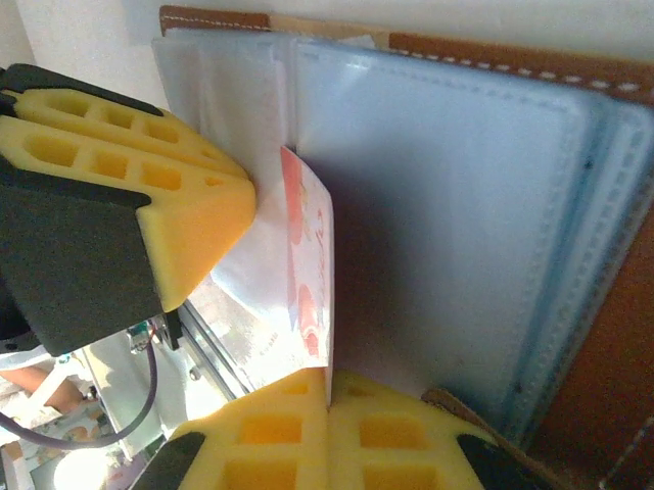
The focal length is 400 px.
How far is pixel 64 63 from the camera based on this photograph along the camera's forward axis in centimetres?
33.4

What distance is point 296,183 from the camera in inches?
3.70

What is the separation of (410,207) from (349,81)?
28 mm

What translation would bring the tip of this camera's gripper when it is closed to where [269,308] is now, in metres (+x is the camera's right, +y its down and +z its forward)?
(-0.020, -0.012, 0.043)

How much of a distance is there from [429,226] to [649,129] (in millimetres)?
37

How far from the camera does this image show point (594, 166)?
5.2cm

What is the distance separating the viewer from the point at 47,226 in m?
0.083

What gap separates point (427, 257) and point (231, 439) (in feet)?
0.160

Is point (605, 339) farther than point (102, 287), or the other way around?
point (102, 287)

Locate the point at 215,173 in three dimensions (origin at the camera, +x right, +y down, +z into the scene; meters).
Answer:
(-0.030, -0.020, 0.111)

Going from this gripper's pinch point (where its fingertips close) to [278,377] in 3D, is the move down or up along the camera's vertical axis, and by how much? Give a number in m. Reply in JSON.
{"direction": "down", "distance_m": 0.026}

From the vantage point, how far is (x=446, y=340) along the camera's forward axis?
0.278ft

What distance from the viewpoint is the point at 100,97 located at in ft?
0.377

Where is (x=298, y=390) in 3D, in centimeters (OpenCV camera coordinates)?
(-0.5, 2.9, 7.9)

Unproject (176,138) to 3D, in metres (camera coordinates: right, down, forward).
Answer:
(-0.045, -0.032, 0.120)

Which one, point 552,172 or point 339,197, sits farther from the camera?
point 339,197

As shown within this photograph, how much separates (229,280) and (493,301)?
11.1cm

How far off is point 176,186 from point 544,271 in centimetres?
8.7

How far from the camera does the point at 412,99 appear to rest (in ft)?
0.228

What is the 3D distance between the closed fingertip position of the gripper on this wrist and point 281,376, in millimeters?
87

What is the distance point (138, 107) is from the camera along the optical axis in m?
0.119

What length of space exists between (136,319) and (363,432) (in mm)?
70

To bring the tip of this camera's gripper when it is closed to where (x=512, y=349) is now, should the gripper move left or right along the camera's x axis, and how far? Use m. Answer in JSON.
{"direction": "right", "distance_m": 0.032}

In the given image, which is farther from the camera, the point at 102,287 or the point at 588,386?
the point at 102,287

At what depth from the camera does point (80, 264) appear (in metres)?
0.091
